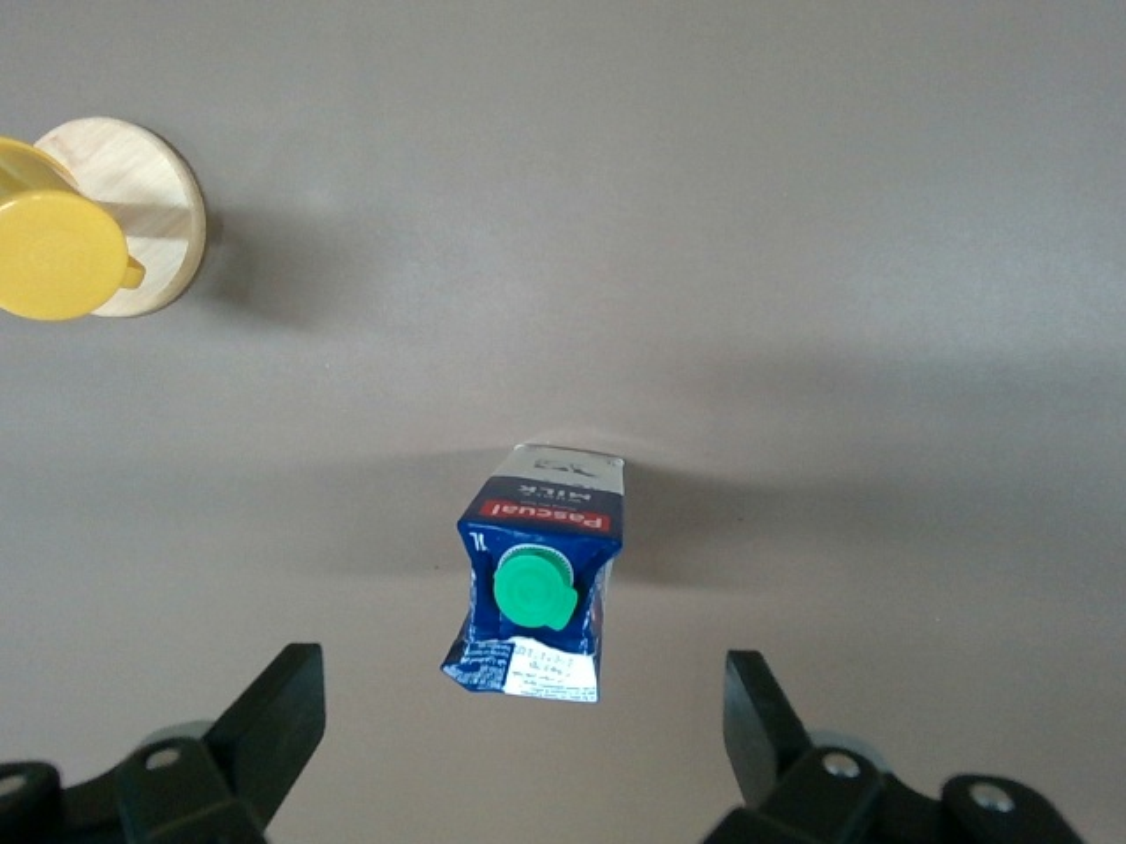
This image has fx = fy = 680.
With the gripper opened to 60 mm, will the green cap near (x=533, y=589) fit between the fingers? yes
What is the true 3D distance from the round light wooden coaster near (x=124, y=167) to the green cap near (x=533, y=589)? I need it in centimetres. They're about 41.0 cm apart.
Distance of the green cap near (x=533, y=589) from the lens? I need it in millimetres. Approximately 278 mm.
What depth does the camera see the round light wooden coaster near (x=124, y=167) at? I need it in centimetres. Approximately 45.1 cm.
